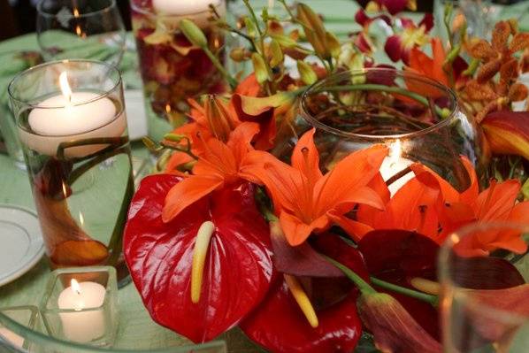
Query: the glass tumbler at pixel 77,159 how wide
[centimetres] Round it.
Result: 9 centimetres
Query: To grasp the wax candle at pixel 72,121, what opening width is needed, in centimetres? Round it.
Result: 7 centimetres
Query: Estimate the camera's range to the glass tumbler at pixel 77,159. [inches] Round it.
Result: 38 inches
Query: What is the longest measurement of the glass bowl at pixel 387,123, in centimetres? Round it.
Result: 15 centimetres
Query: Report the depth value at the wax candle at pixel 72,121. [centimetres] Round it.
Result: 94 centimetres
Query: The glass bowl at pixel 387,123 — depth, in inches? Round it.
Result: 38 inches
